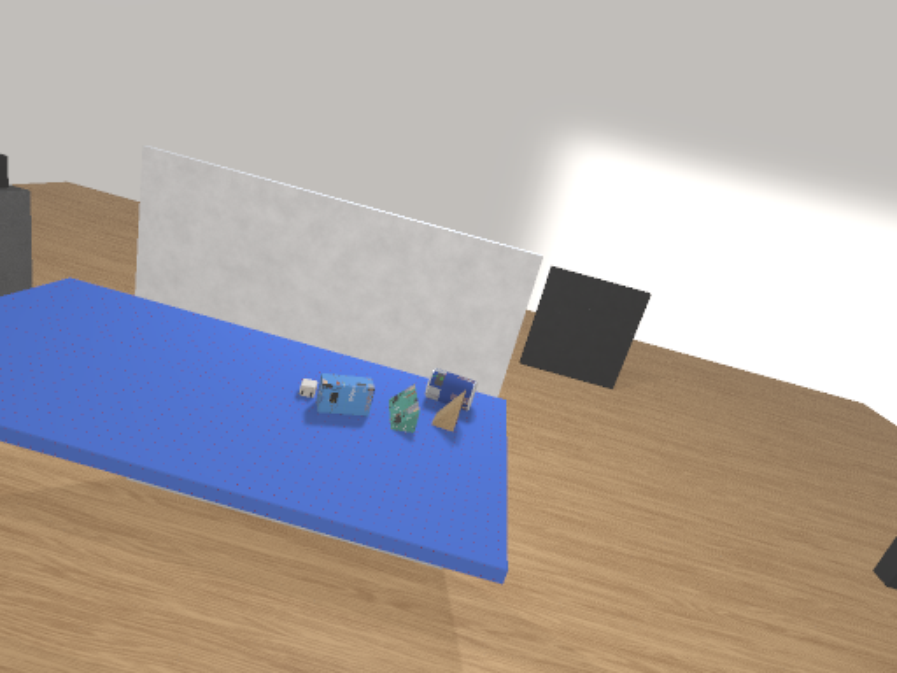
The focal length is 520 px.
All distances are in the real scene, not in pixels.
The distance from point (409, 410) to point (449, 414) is 4 inches.
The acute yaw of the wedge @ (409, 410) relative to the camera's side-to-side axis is 82 degrees.
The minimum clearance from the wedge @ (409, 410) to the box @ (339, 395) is 2 inches.
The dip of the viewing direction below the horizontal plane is 20 degrees.
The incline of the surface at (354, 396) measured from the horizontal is 89 degrees.
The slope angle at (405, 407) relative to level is 45 degrees.
